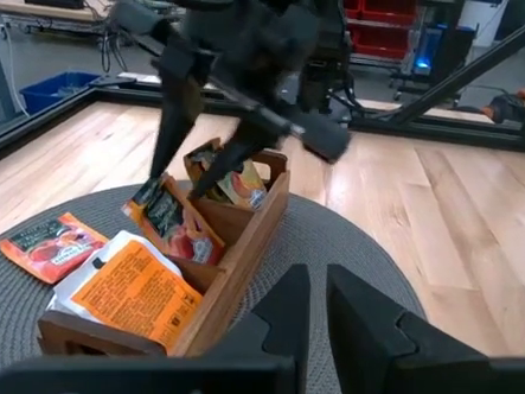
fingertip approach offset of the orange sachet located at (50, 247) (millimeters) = 195
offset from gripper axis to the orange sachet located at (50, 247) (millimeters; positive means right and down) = -207, 78
